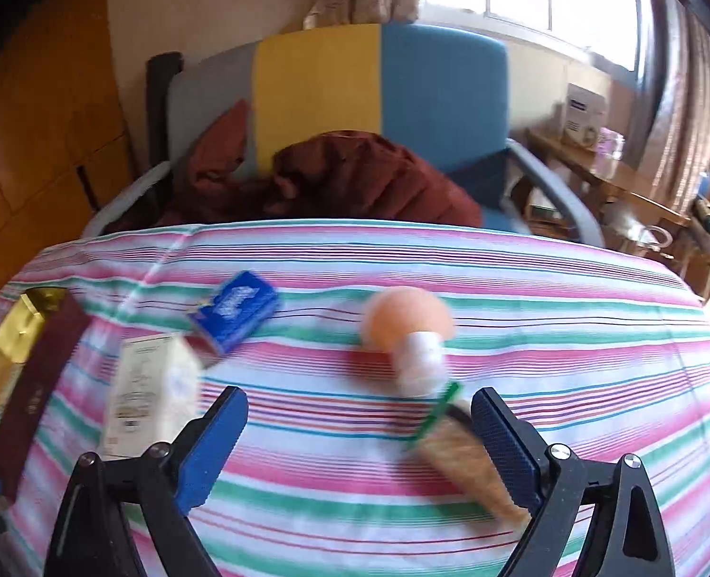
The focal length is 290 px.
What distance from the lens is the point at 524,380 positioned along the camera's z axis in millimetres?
195

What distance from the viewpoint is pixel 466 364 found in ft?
0.700

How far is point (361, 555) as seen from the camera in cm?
11.5

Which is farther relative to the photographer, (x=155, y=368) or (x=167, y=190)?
(x=167, y=190)

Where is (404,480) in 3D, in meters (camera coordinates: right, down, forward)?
(0.031, 0.119, 0.151)

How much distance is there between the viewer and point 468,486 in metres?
0.131

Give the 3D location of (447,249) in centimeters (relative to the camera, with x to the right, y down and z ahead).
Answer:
(10.5, -4.6, 31.9)

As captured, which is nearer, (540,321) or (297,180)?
(540,321)

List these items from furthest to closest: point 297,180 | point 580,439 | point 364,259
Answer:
point 297,180, point 364,259, point 580,439

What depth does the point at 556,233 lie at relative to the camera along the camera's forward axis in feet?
3.478

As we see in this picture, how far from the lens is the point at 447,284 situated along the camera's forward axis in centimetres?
27.7

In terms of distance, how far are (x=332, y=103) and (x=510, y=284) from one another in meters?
0.709

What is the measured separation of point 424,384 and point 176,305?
254 mm

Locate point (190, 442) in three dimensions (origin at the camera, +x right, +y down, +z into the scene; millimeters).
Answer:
(-49, 44, 67)

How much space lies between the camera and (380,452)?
167 mm

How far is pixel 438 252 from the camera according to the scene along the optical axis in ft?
1.027

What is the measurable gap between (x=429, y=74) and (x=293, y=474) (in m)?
0.888

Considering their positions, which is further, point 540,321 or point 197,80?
point 197,80

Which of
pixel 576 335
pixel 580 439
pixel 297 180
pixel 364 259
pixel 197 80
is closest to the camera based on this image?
pixel 580 439

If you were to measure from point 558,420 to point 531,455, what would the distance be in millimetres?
163

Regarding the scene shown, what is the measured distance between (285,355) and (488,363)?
163mm

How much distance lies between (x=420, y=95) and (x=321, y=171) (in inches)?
17.30

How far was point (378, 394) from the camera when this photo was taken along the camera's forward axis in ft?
0.653
